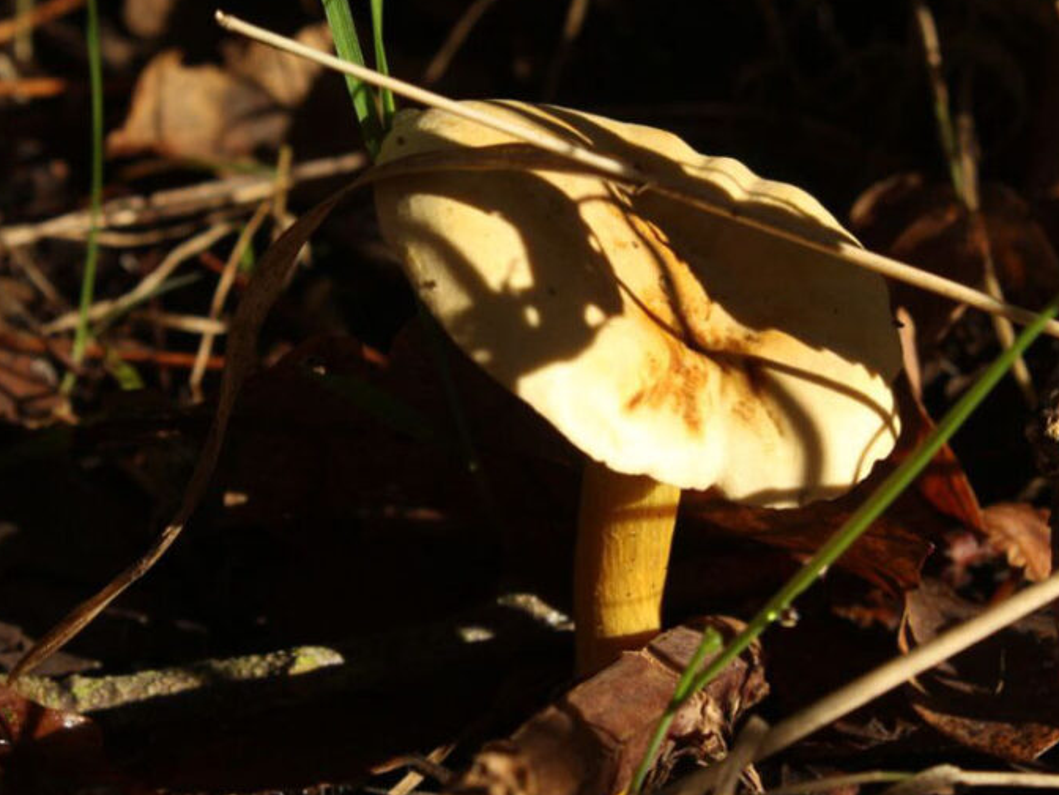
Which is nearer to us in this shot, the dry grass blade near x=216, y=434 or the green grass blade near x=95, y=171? The dry grass blade is nearer.
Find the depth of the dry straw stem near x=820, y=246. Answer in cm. Around 14.5 centimeters.
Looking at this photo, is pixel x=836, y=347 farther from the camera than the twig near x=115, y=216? Nope.
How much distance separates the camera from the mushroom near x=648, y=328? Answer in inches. It's roughly 5.6 inches from the lens.
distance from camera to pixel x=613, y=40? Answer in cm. 24.6 centimeters.
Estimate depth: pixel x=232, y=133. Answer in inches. Estimated at 9.6 inches.
